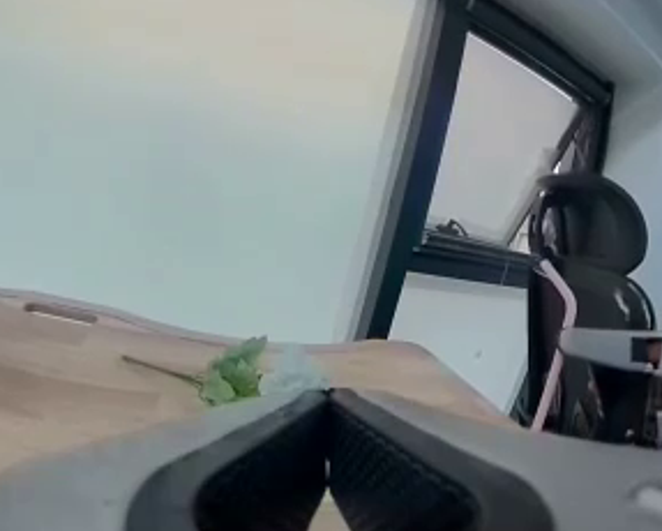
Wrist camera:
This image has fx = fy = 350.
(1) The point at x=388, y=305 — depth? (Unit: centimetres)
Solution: around 101.1cm
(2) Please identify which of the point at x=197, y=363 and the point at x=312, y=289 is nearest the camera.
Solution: the point at x=197, y=363
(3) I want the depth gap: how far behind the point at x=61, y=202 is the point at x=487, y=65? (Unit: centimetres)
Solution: around 34.9cm
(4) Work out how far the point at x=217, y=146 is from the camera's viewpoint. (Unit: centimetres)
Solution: around 82.8cm
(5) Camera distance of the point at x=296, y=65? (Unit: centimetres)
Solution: around 83.4cm
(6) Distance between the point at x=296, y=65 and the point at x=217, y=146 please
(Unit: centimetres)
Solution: around 30.3cm
